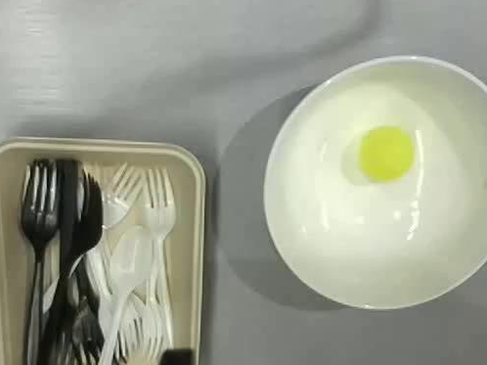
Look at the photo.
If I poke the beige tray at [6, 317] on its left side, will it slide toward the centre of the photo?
yes
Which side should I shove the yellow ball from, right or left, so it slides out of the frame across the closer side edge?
left
